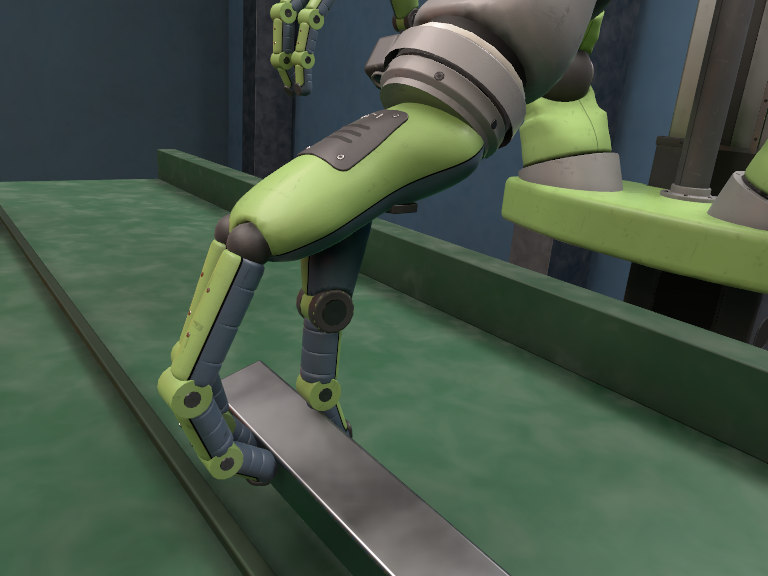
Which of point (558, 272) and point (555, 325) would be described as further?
point (558, 272)

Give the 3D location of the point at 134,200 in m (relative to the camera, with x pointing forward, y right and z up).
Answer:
(1.012, -0.421, 0.148)

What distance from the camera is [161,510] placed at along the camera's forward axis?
298 mm

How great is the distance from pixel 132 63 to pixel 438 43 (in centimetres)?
453.0

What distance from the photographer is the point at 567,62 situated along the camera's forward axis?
0.838 feet

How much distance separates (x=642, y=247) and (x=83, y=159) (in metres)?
4.17

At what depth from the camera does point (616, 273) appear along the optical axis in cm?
223.7

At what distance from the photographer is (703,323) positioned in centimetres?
108.2

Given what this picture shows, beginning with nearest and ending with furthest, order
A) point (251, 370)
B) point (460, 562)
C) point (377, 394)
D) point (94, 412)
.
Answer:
point (460, 562)
point (251, 370)
point (94, 412)
point (377, 394)

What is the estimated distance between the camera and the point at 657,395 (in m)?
0.44

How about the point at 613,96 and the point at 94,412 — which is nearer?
the point at 94,412

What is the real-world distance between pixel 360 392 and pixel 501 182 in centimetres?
230.8

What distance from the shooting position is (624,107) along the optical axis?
2129 millimetres

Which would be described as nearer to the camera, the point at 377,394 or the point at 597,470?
the point at 597,470

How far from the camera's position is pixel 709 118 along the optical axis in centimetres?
93.2

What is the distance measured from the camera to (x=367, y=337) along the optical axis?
0.53 metres

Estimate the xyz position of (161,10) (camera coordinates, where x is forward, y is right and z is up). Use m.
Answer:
(4.161, -1.545, 1.927)

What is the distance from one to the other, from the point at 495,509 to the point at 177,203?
85.0 centimetres

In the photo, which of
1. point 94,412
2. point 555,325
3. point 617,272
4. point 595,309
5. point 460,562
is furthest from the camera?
point 617,272

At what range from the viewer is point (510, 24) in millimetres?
235

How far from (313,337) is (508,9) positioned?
16.0cm

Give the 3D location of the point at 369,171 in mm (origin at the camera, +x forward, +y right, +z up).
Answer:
(232, -6, 45)

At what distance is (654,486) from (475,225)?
8.083ft
